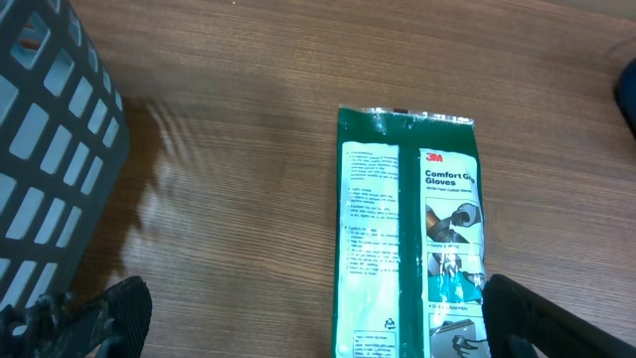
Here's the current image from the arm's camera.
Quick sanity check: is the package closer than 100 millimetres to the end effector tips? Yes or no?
No.
